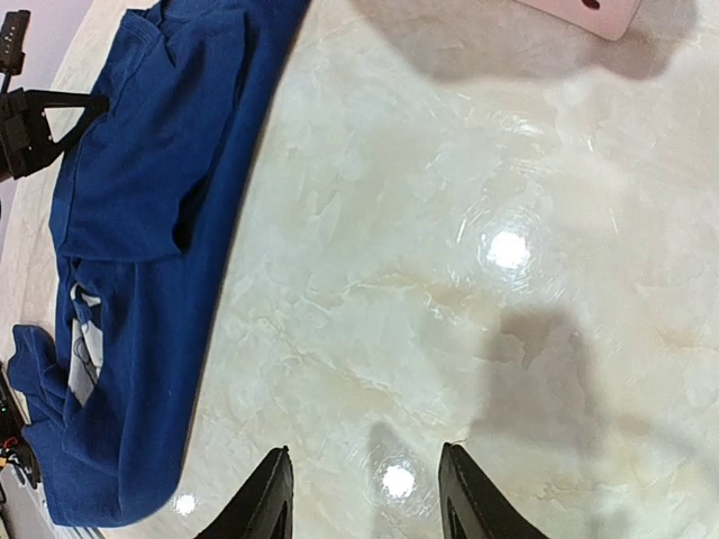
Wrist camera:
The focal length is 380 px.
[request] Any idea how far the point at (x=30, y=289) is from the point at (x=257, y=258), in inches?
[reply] 14.0 inches
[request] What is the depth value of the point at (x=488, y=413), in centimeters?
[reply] 13.5 centimeters
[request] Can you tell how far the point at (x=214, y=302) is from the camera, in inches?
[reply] 7.6 inches
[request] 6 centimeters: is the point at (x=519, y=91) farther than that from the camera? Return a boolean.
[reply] true
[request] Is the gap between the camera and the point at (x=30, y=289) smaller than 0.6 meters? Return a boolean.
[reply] true
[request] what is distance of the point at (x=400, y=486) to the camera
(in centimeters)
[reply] 14.5 centimeters
